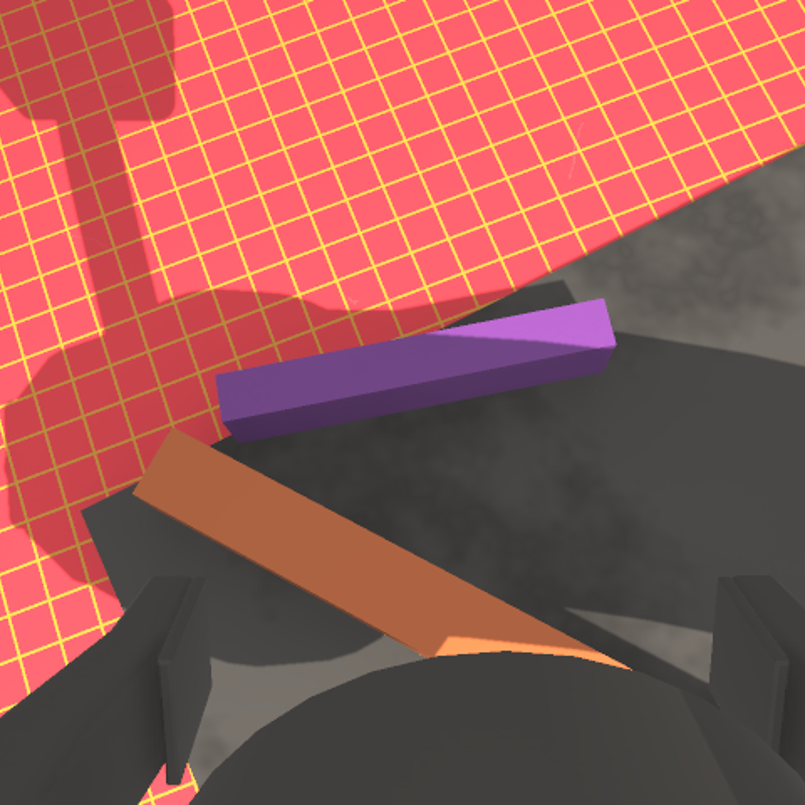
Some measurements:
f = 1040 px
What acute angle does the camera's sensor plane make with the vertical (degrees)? approximately 74 degrees
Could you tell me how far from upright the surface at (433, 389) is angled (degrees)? approximately 0 degrees
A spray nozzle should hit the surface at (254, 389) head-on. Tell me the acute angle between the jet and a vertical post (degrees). approximately 0 degrees
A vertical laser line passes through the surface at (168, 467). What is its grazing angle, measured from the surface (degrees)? approximately 90 degrees
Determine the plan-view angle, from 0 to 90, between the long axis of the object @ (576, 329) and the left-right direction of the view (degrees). approximately 11 degrees
